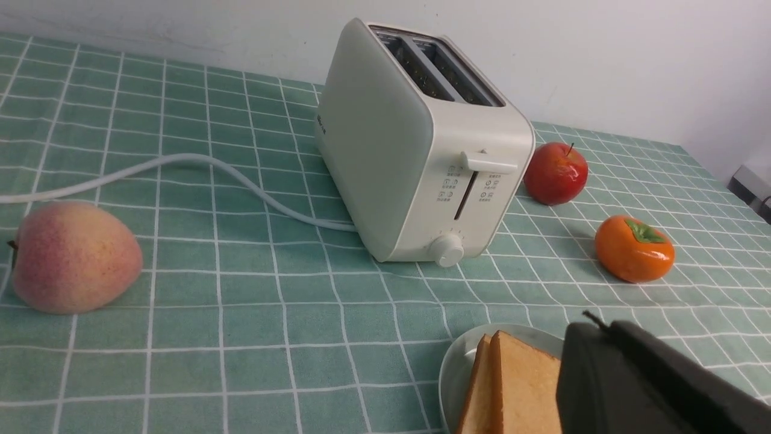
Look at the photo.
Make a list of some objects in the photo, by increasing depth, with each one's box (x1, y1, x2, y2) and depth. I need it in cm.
peach: [8, 201, 143, 315], 34.0 cm
bread slice: [455, 335, 492, 434], 39.5 cm
bread slice: [489, 331, 562, 434], 42.0 cm
white toaster: [316, 19, 535, 267], 43.2 cm
white plate: [439, 323, 563, 434], 44.6 cm
orange persimmon: [595, 215, 675, 283], 61.3 cm
red apple: [523, 142, 588, 206], 69.2 cm

